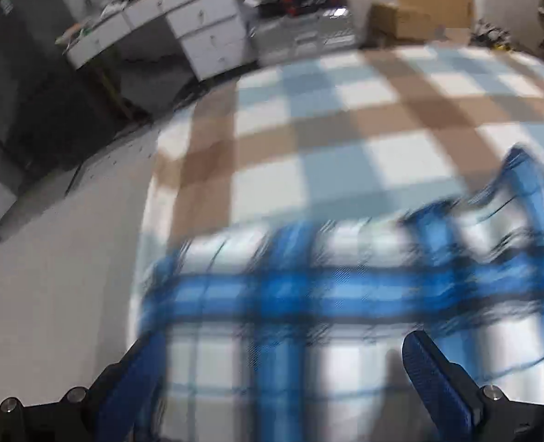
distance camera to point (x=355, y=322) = 12 centimetres
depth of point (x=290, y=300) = 13 centimetres
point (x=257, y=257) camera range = 15 centimetres
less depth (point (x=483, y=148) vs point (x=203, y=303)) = point (x=203, y=303)
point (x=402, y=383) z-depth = 10 centimetres
